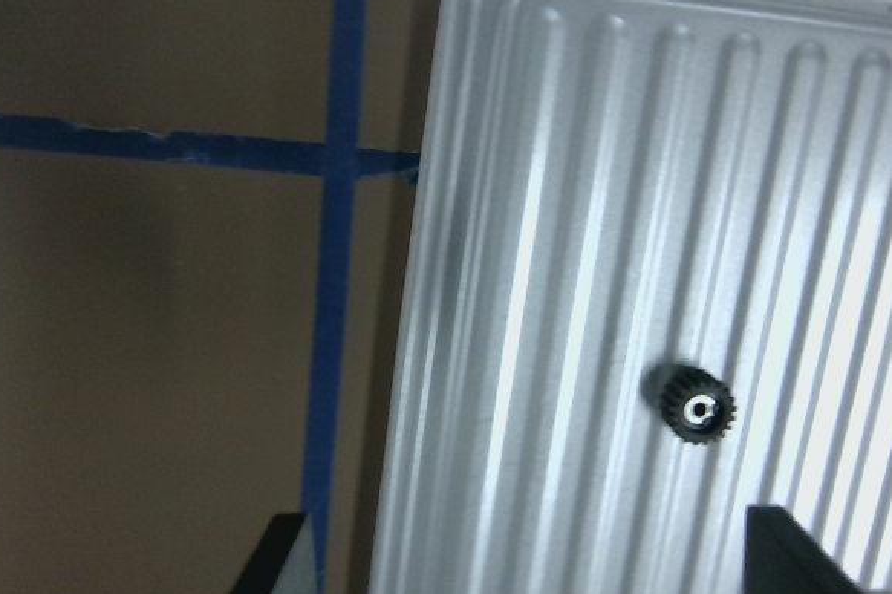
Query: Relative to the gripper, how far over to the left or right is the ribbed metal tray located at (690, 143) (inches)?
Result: 2.2 in to the right.
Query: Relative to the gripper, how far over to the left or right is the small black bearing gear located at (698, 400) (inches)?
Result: 2.3 in to the right.
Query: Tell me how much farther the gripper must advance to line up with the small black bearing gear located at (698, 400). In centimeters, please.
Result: Approximately 6.2 cm.
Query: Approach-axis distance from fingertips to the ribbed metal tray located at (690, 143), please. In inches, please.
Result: Approximately 2.6 in.
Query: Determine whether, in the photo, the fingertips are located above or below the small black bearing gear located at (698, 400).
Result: Below.
